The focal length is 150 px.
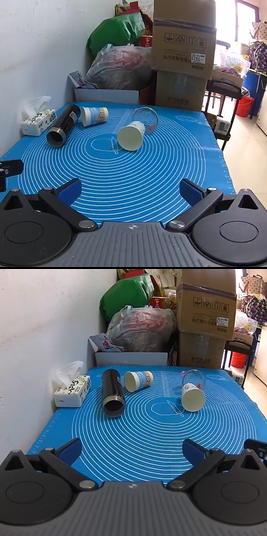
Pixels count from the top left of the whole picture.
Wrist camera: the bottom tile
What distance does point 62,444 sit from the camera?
324 mm

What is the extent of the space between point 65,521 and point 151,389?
0.49m

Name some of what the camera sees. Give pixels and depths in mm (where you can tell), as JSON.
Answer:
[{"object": "clear glass", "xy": [193, 377]}, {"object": "tissue box", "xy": [72, 393], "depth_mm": 417}, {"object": "white paper cup", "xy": [192, 397], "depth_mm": 387}, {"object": "blue mat", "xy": [153, 433], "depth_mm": 348}, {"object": "black flask", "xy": [112, 392], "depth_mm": 393}]

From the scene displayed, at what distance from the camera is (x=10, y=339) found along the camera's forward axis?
0.24 metres

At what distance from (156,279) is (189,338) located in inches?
30.32

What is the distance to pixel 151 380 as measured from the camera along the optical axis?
51.3 cm

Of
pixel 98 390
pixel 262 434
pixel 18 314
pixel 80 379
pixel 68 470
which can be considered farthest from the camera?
pixel 98 390

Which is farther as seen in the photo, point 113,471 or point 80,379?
point 80,379

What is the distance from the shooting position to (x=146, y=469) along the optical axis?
269mm

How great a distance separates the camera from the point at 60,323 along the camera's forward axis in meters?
0.43

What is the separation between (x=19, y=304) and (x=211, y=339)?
2.525 ft

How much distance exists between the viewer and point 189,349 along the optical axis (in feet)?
2.28

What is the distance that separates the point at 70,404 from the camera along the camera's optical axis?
43.4 cm

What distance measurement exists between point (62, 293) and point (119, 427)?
1.607 feet

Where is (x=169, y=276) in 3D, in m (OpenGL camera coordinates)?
(0.401, 1.394, -1.242)

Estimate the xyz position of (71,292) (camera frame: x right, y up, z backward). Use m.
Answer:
(-0.239, 0.424, -0.447)

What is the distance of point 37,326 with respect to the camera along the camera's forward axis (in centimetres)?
32.3

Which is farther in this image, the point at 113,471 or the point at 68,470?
the point at 113,471
